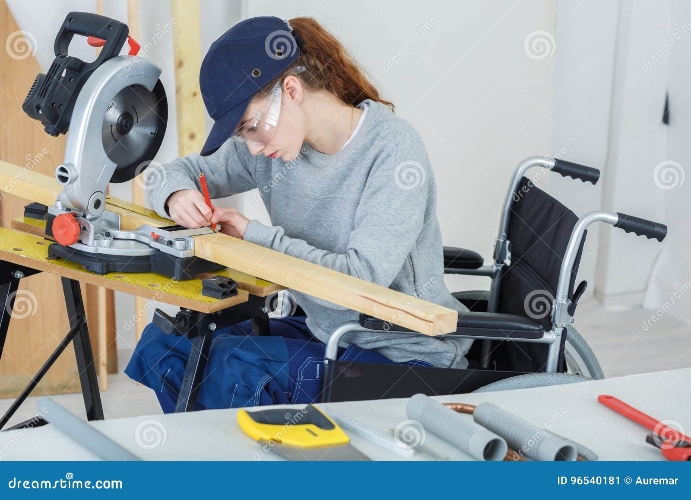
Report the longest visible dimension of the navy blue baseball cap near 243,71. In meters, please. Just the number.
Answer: 0.32
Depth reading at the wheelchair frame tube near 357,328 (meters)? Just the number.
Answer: 2.23
